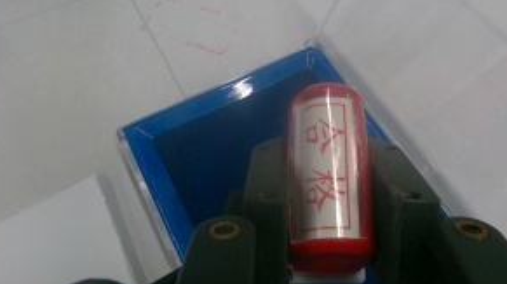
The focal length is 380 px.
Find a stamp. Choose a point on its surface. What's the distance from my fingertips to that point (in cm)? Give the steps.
Where the fingertips would meet: at (320, 171), depth ≈ 11.2 cm
Stamp: at (328, 176), depth ≈ 8.8 cm
Ahead = object depth - fingertip depth = 8.8 - 11.2 = -2.4 cm
Right of the fingertips ≈ 0.0 cm
Down from the fingertips ≈ 0.0 cm
Total distance = √(ahead² + right² + down²) = √((-2.4)² + 0.0² + 0.0²) = 2.4 cm
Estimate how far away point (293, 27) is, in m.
0.183
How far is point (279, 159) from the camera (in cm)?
9.4
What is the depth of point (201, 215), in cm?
12.5
